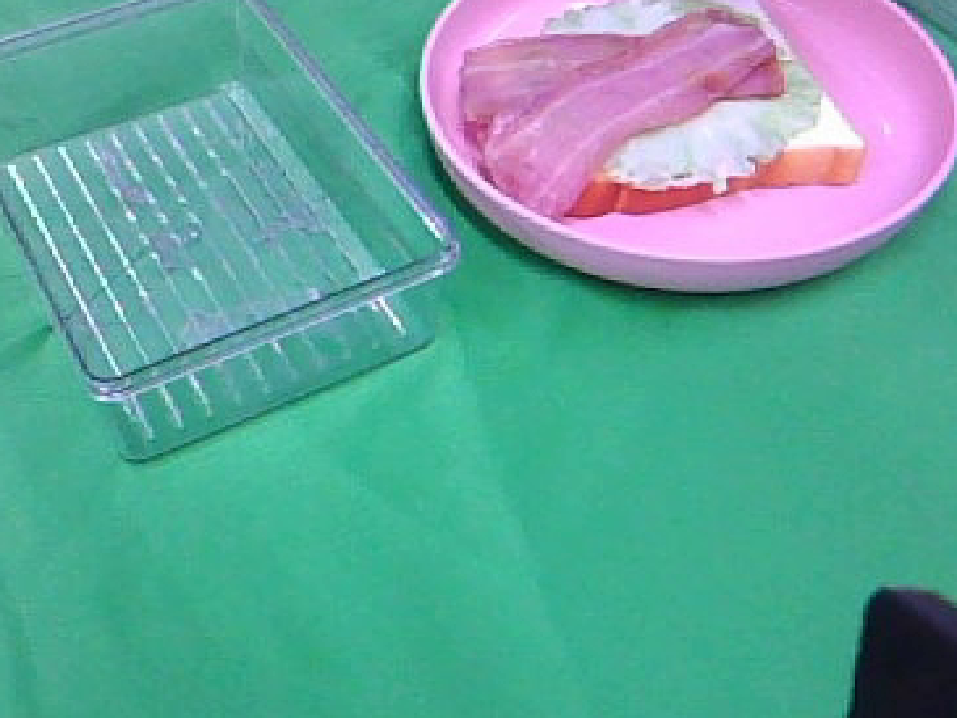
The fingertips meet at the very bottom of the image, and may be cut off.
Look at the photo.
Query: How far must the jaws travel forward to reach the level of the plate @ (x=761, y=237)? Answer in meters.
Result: about 0.374 metres
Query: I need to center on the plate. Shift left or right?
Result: right
